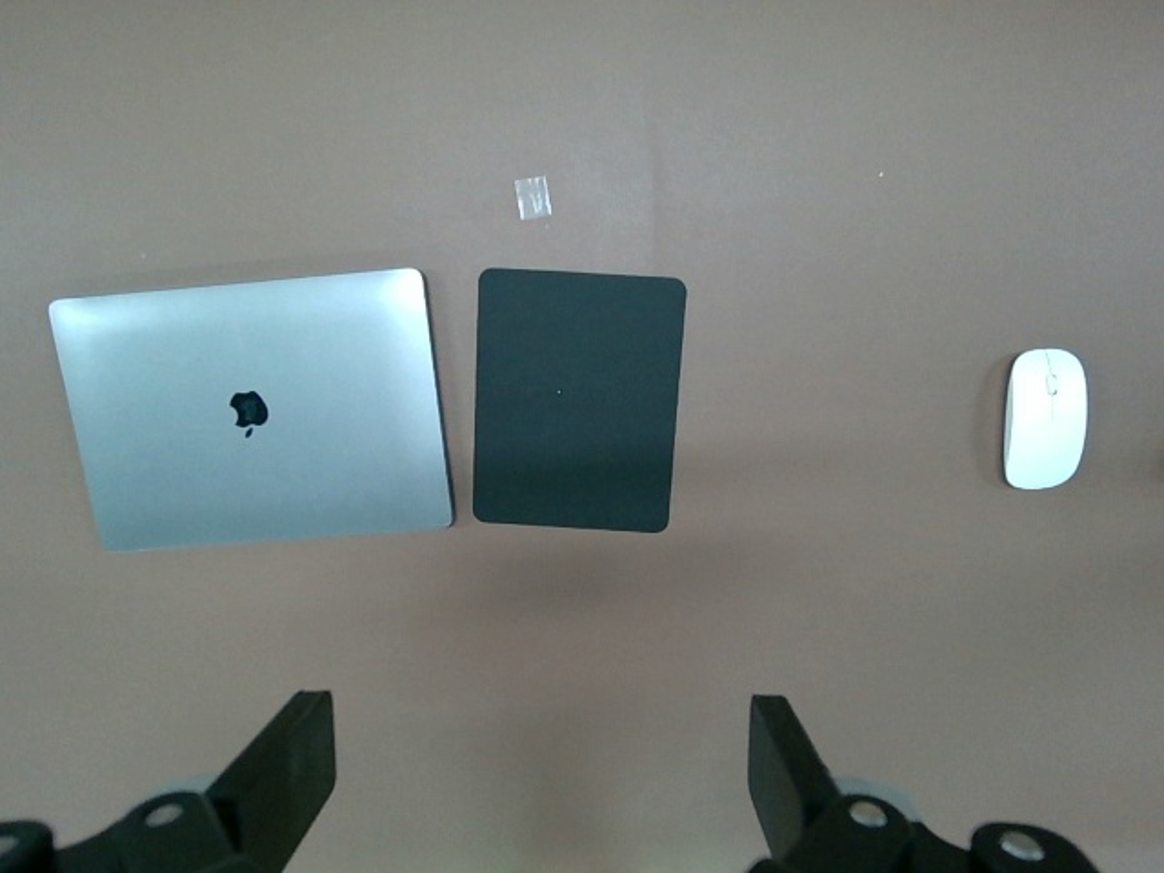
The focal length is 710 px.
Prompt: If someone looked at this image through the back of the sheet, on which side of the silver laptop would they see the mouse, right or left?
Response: left

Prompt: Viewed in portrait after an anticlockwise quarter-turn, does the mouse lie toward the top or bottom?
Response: top

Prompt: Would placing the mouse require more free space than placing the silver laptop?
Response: no

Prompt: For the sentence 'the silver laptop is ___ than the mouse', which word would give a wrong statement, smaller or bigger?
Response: smaller

